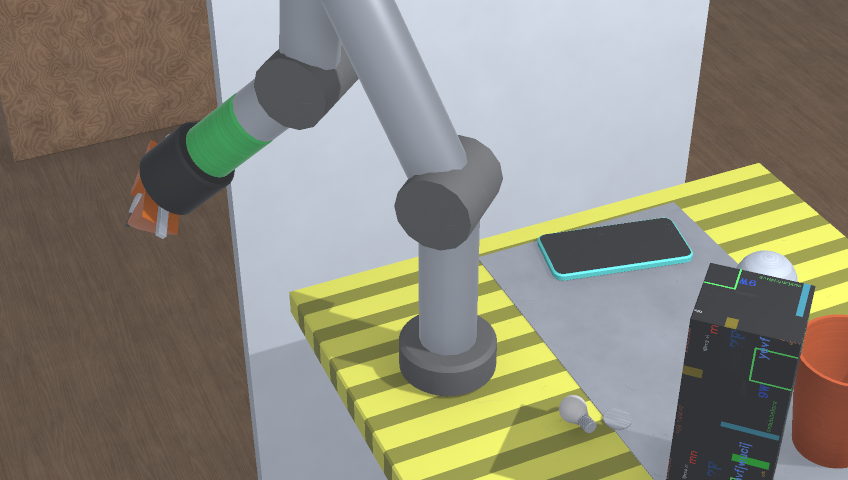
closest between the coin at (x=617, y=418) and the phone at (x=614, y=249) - the coin
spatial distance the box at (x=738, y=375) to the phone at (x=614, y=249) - 36.9 cm
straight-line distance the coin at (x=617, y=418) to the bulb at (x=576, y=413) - 4.1 cm
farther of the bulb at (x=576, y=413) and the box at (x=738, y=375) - the bulb
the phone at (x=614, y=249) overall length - 14.4 cm
